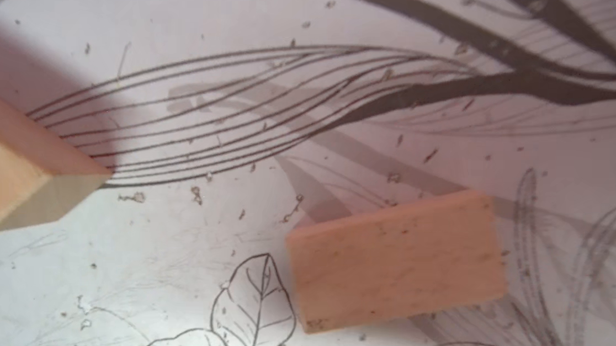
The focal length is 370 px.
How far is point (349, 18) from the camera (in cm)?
11.5
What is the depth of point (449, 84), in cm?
11.5
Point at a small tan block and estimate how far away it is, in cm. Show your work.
Pixel: (410, 259)
Edge pixels: (294, 280), (497, 242)
Apparent span = √((497 - 294)² + (280 - 242)²) = 207 px
Physical span ≈ 5.9 cm
Depth = focal length · physical span / apparent span = 370 · 5.9 / 207 = 10.5 cm
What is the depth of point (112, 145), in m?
0.13
